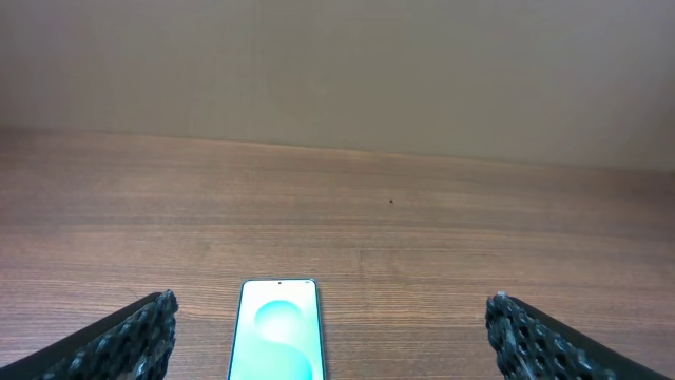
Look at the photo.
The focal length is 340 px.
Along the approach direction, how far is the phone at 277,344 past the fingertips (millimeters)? Along where the gripper points, the separation between its tips and the phone at 277,344 is 114 mm.
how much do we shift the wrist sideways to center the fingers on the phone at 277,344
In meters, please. For the fingers to line up with the phone at 277,344, the hand should shift 0.046 m left.
